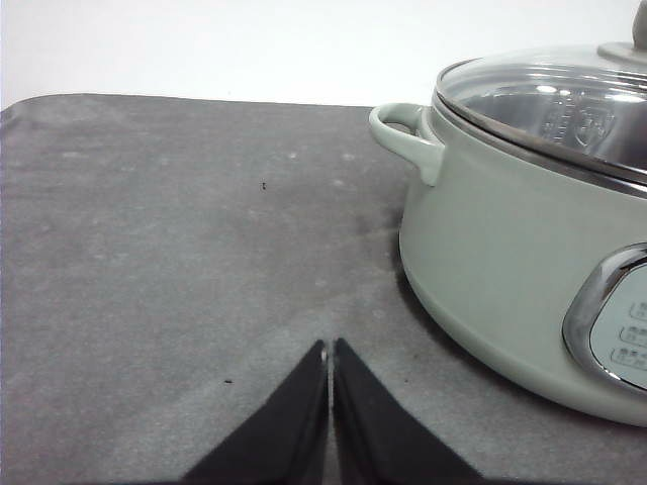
Input: Which is farther from the spot the photo was taken from, the point at (566,466) or the point at (341,180)? Tell me briefly.
Output: the point at (341,180)
Input: closer one? the point at (175,148) / the point at (507,193)
Answer in a sentence.
Output: The point at (507,193) is nearer.
Input: Quick one: depth of the point at (583,420)? Tell me briefly.
Output: 25.1 cm, roughly.
Input: Compared with the point at (149,365), is the point at (370,37) farther from the camera? Return a boolean.
Output: True
